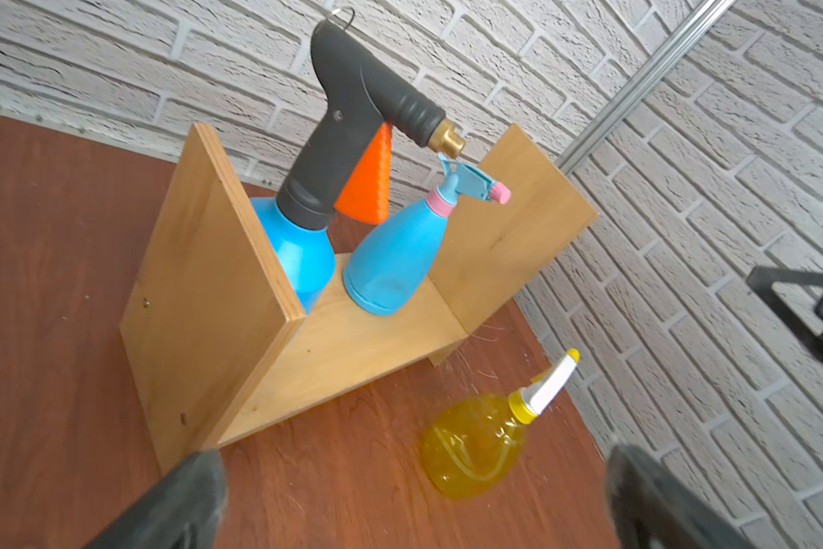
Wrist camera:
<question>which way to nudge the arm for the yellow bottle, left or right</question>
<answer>To reach the yellow bottle, the hand has to go right.</answer>
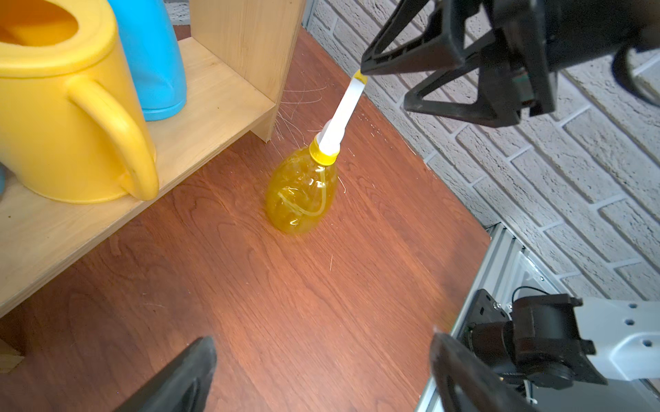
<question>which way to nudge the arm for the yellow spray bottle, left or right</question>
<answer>To reach the yellow spray bottle, the hand has to go left.</answer>
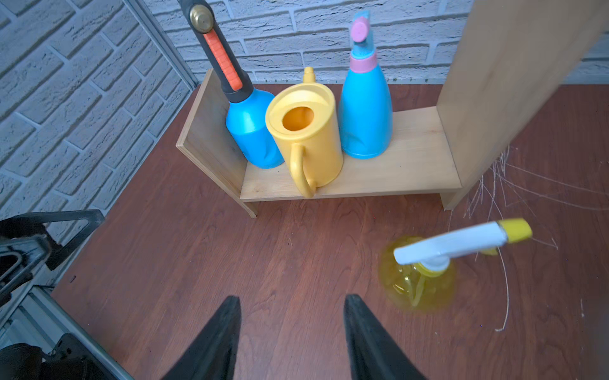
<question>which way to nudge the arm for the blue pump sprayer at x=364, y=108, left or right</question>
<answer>To reach the blue pump sprayer at x=364, y=108, the hand has to go right.</answer>
